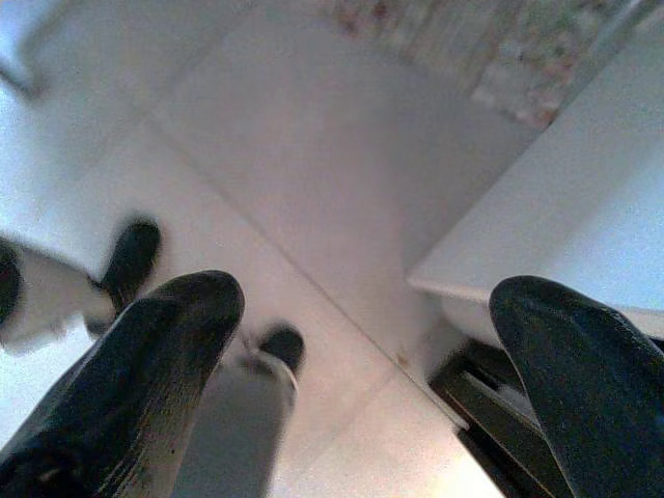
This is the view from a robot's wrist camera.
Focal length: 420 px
In this image, the spot at [17, 51] is behind the spot at [232, 330] by roughly 531 mm.
Measured from the camera, the spot at [503, 312] is 96 mm away.
The spot at [481, 55] is at a depth of 660 mm.
The distance from the camera to the spot at [140, 189] comes out to 640 mm.
